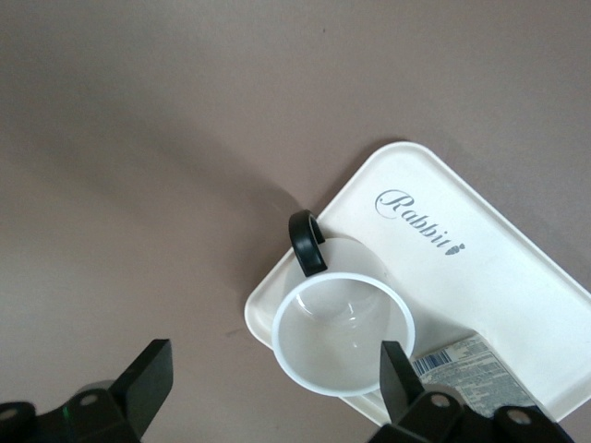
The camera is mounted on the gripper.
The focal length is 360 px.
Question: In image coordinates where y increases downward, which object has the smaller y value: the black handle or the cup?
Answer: The black handle

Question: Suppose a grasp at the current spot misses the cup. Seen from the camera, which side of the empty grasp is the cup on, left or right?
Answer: Right

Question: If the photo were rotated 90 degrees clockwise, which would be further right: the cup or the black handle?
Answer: The black handle

